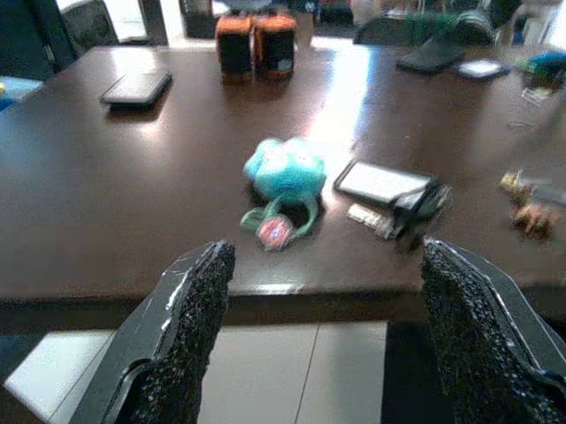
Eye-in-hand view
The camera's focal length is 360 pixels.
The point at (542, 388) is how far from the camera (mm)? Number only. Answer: 62
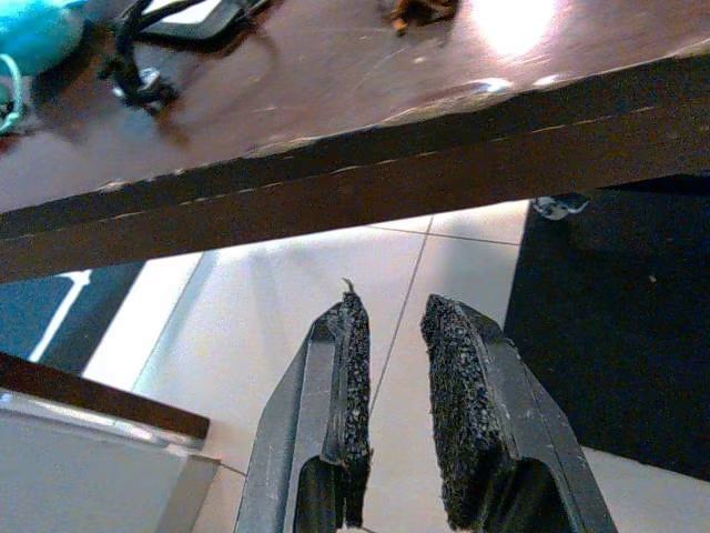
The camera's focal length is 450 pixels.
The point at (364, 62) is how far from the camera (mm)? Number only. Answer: 164
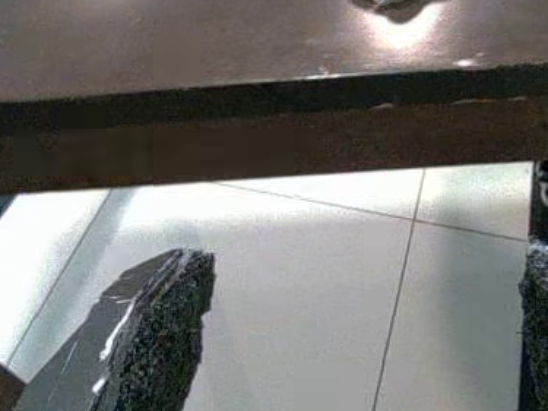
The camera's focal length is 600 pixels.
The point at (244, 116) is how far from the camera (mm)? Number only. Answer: 229
